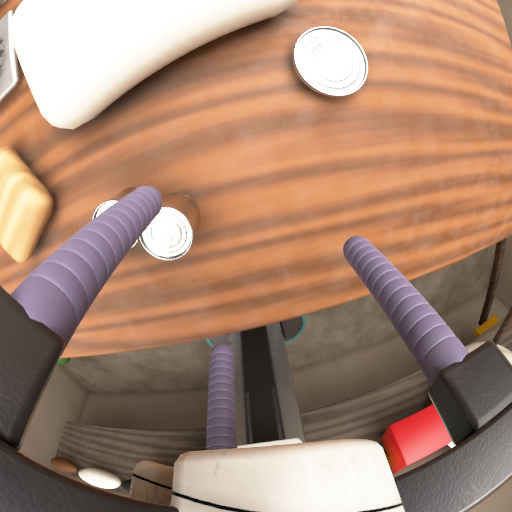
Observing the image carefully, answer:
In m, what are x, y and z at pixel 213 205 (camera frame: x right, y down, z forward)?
(-0.050, -0.060, 0.280)

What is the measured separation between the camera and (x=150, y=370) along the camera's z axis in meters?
1.634

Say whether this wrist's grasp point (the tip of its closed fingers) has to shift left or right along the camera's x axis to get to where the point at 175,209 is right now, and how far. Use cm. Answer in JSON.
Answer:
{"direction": "left", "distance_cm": 6.9}

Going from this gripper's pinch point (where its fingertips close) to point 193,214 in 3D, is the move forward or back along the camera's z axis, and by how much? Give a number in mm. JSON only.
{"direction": "forward", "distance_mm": 110}

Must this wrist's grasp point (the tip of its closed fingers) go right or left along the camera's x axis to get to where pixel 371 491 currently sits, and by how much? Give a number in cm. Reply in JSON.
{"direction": "right", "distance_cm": 2.7}

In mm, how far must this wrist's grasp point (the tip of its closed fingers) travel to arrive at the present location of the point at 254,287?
203

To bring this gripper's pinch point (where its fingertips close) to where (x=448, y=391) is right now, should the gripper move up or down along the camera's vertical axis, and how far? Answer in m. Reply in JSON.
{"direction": "down", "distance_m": 0.029}

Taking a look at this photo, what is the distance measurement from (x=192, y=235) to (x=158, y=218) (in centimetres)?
3.8

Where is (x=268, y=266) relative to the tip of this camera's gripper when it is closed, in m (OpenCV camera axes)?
(0.024, 0.004, 0.186)

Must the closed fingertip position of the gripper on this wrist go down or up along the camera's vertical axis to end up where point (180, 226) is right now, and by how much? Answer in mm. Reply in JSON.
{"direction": "up", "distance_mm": 39}

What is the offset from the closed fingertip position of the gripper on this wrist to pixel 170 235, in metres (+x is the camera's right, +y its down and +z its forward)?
(-0.079, -0.031, 0.093)

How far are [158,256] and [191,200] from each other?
75 millimetres

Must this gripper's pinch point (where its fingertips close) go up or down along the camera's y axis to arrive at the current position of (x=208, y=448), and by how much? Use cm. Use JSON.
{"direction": "down", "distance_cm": 9.1}

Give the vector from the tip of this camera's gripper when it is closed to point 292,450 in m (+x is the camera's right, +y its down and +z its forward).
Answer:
(0.013, 0.023, -0.109)

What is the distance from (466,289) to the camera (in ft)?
5.123

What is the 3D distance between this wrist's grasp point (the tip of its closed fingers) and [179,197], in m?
0.157

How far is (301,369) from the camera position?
1707 mm

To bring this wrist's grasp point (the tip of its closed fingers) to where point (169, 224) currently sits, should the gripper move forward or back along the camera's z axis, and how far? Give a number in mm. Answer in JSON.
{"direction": "forward", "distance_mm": 88}

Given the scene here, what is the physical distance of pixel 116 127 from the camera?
0.222 meters

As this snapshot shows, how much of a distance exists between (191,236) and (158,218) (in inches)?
1.49
